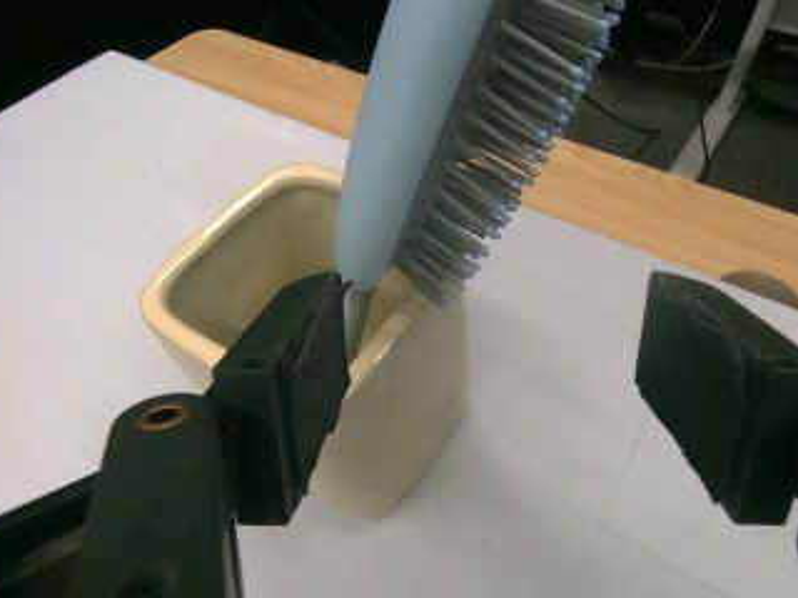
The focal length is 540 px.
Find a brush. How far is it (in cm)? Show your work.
Position in the image: (482, 68)
Opposite edges: (359, 115), (518, 192)
Size in pixels = sqrt((518 - 359)**2 + (192 - 115)**2) = 177 px
Real size ~ 4.0 cm
Distance from the camera = focal length * real size / size in pixels = 540 * 4.0 / 177 = 12.2 cm
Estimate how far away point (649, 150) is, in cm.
139.7
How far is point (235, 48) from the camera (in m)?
0.51
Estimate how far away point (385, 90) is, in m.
0.11
